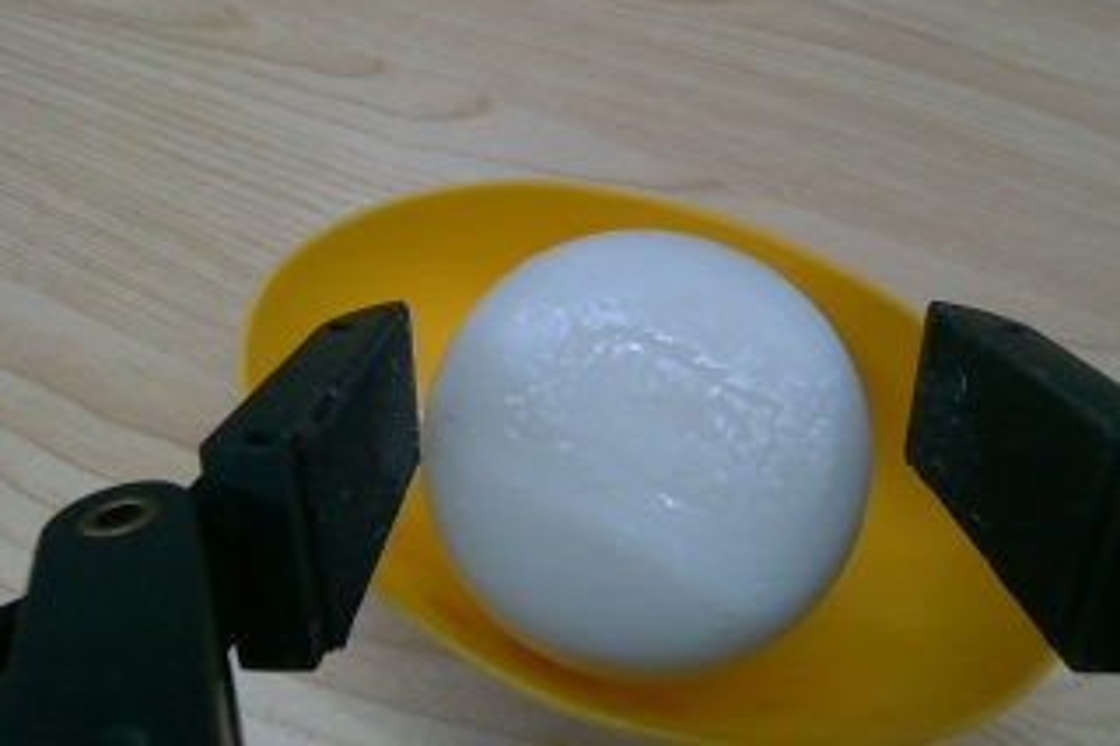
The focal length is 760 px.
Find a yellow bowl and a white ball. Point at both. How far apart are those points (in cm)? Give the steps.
Yellow bowl: at (915, 649), depth ≈ 10.8 cm
White ball: at (645, 443), depth ≈ 10.2 cm
Difference across the image ≈ 5.0 cm
Depth difference = 10.8 − 10.2 = 0.6 cm
Total distance = √(difference across the image² + depth difference²) = √(5.0² + 0.6²) = 5.0 cm
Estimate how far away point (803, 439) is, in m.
0.103
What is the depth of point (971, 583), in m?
0.103
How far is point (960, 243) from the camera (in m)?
0.186
